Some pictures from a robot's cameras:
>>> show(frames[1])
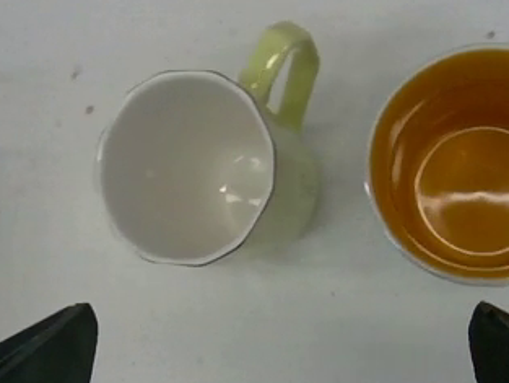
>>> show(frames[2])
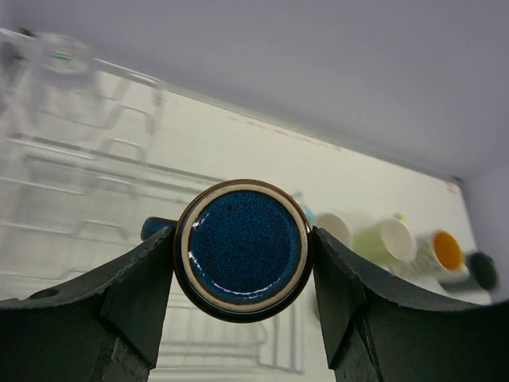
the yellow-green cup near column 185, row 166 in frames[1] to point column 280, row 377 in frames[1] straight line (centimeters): 13.2
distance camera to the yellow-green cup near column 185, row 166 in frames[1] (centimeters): 33.1
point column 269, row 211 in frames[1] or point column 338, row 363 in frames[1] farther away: point column 338, row 363 in frames[1]
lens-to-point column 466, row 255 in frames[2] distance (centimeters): 69.9
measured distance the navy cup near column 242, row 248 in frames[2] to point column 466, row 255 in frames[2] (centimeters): 76.0
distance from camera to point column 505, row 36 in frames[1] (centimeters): 34.0
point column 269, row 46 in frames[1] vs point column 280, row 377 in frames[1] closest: point column 269, row 46 in frames[1]
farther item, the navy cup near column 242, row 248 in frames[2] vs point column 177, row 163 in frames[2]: point column 177, row 163 in frames[2]
